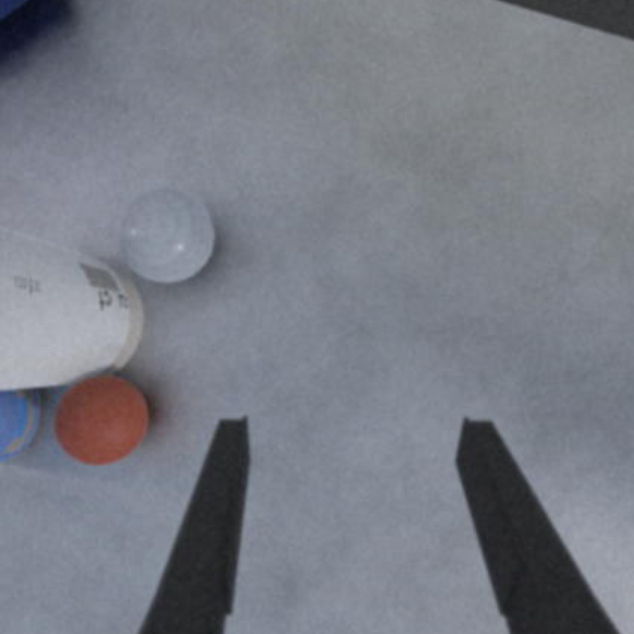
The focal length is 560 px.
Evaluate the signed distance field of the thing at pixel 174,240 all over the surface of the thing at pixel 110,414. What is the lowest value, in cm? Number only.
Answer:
4.7
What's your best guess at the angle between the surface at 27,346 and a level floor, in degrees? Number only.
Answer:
90
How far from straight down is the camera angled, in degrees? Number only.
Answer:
8
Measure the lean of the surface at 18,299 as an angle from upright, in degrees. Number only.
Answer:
0
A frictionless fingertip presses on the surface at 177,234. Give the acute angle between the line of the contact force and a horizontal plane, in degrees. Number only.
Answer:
53
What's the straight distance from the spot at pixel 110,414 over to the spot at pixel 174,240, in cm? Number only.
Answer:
7.8
